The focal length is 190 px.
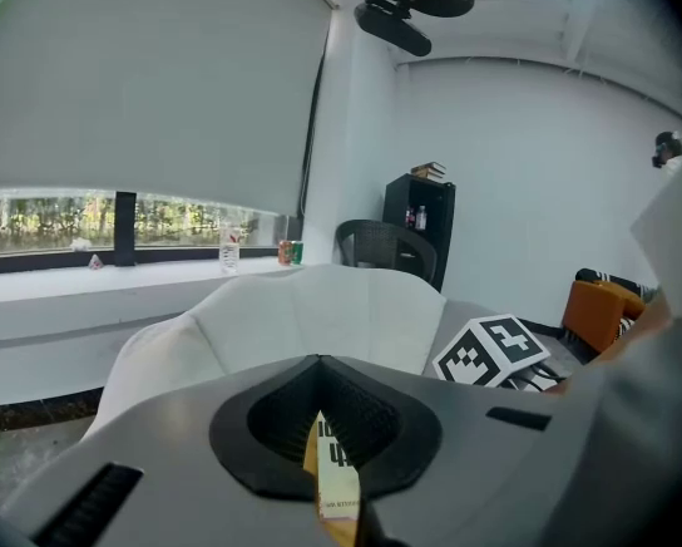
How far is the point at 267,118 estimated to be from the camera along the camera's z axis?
75.1 cm

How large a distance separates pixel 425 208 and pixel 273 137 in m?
1.18

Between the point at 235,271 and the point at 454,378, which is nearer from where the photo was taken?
the point at 454,378

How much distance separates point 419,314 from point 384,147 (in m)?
1.58

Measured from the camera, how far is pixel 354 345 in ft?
1.51

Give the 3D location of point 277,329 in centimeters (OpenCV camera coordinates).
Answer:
(-14.2, 12.9, 40.7)

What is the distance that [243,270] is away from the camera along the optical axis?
0.68 metres

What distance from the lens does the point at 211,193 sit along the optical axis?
0.65 meters

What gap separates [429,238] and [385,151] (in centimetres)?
88.9

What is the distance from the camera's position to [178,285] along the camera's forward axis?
1.364ft

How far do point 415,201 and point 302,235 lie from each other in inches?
36.17

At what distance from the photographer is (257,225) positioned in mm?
1118

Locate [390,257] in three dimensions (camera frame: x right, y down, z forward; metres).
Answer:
(0.311, -0.096, 1.172)

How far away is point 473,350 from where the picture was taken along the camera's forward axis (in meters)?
0.15

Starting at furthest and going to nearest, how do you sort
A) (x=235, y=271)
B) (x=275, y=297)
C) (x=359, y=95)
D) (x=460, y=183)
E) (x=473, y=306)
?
(x=460, y=183)
(x=359, y=95)
(x=235, y=271)
(x=473, y=306)
(x=275, y=297)

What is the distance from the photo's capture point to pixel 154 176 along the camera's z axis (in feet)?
1.41

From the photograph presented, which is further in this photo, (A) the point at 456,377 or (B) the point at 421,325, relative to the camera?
(B) the point at 421,325
